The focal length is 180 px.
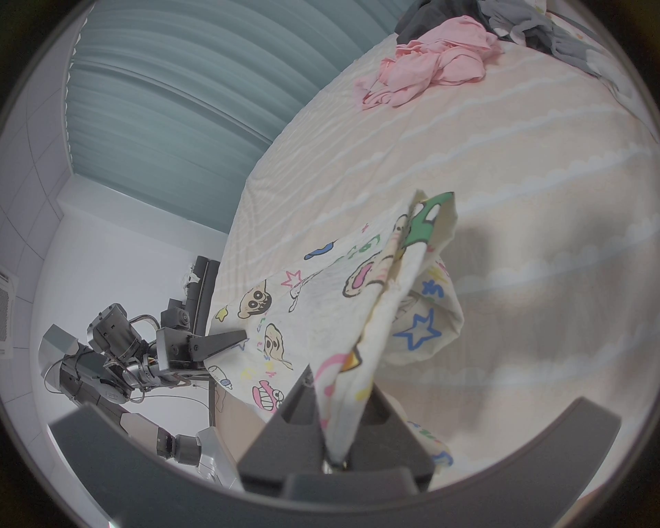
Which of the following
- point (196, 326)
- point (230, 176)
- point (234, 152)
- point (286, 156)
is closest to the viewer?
point (286, 156)

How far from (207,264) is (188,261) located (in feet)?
0.913

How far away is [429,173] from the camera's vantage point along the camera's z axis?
0.184 m

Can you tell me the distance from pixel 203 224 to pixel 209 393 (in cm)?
233.1

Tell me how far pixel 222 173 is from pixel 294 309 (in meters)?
1.964

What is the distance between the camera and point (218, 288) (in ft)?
2.873

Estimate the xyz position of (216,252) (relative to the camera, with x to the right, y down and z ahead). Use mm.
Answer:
(-1599, -174, 2249)

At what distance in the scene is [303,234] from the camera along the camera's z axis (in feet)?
1.162

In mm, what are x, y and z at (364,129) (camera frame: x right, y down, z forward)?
(74, -285, 317)

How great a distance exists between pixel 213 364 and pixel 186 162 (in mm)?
2015

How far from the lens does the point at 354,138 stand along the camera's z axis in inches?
13.04

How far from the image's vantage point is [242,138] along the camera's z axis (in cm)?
120.8

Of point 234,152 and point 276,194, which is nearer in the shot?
point 276,194

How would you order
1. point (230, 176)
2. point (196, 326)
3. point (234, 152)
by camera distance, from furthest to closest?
point (196, 326) → point (230, 176) → point (234, 152)

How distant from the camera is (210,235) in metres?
2.227

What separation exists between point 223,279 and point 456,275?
0.946 metres

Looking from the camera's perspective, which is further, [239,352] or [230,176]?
[230,176]

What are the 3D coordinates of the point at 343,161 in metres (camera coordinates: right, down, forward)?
(0.029, -0.210, 0.331)

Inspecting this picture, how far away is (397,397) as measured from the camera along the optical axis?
142 millimetres

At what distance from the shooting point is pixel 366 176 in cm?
26.8

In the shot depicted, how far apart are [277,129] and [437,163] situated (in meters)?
1.500

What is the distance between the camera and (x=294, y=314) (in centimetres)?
11.4

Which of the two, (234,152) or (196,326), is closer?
(234,152)
